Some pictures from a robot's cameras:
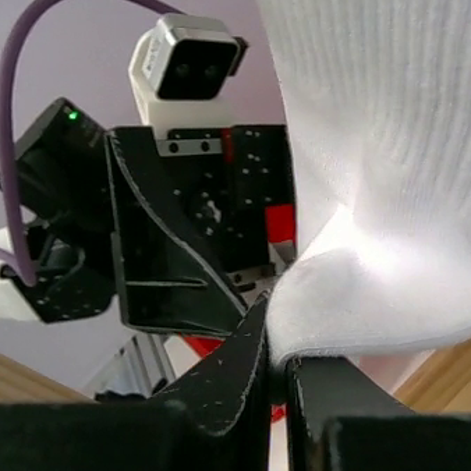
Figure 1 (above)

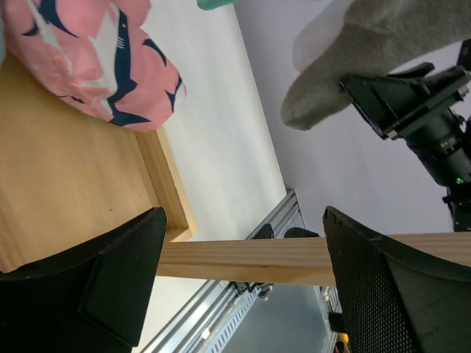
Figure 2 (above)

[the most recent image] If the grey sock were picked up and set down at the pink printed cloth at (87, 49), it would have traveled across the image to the left.
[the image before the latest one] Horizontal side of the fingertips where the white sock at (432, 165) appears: right
